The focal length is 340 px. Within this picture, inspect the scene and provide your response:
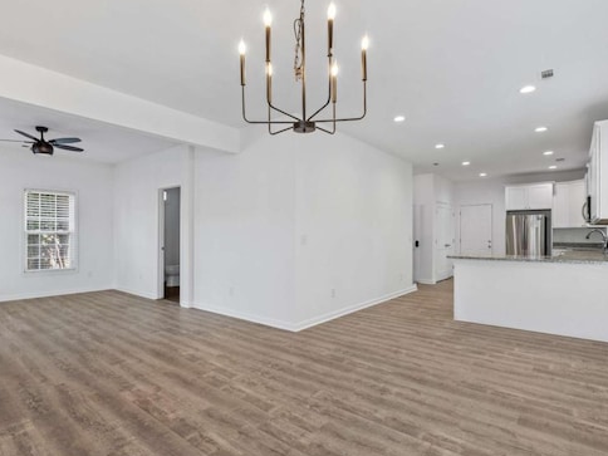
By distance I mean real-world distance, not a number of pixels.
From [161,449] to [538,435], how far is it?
235 cm

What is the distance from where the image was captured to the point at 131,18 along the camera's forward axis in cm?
245

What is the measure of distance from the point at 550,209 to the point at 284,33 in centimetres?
782

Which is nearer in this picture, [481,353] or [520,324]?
[481,353]

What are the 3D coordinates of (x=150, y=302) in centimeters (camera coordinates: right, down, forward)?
(-289, 139, 617)

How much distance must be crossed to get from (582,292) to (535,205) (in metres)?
4.46

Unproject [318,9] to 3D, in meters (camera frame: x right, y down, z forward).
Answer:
(0.09, -1.52, 2.44)

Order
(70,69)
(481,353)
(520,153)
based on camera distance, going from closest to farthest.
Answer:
(70,69) < (481,353) < (520,153)

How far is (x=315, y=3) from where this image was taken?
2.37 metres

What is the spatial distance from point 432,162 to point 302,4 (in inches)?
241

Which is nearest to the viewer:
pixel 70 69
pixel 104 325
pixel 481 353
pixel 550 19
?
pixel 550 19

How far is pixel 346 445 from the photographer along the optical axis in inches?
81.6

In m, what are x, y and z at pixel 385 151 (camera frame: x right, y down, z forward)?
(1.49, -1.43, 6.58)

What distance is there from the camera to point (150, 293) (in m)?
6.60

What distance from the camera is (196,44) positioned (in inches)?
111

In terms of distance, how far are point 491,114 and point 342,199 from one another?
2231 millimetres

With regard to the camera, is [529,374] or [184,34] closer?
[184,34]

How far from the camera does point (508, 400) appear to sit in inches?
107

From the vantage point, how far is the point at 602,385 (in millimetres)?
3037

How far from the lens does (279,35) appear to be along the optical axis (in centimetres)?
271

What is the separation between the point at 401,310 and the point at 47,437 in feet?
15.9

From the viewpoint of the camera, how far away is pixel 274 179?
4705 mm

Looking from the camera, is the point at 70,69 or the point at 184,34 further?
the point at 70,69
